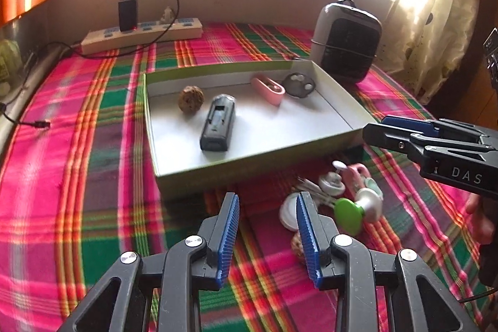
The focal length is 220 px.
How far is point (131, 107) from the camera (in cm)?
22.5
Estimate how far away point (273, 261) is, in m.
0.147
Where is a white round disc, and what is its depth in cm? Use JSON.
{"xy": [288, 214], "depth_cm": 16.0}
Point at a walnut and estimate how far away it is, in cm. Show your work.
Position in the image: (190, 100)
Edges: (180, 110), (201, 89)
Span in pixels = √((201 − 180)² + (110 − 89)²) = 30 px
Physical span ≈ 3.1 cm
Distance from the camera = focal length × physical span ÷ span in pixels = 220 × 3.1 ÷ 30 = 22.7 cm
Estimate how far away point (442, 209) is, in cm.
21.2
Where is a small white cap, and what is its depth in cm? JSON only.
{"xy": [330, 184], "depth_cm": 18.7}
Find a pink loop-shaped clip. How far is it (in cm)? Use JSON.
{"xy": [267, 89], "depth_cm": 27.0}
